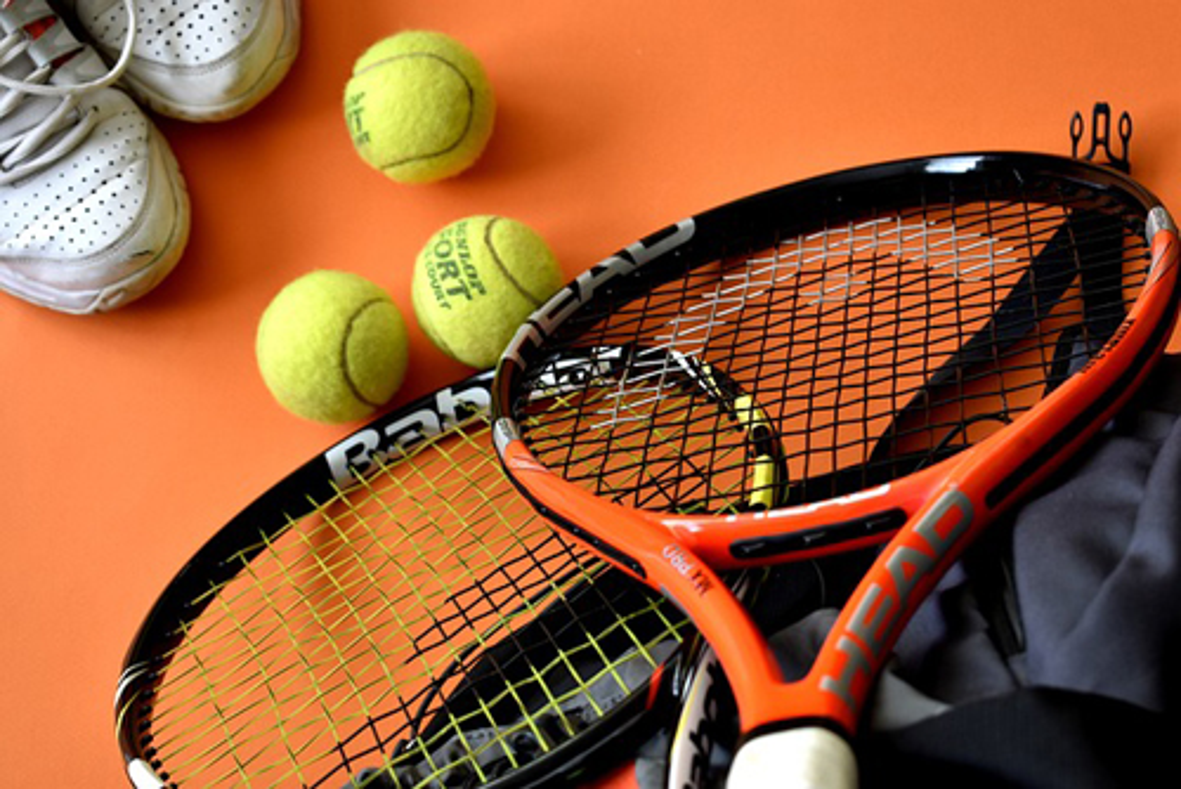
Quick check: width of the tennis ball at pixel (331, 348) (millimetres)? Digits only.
66
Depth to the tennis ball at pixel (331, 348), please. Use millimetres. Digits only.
844
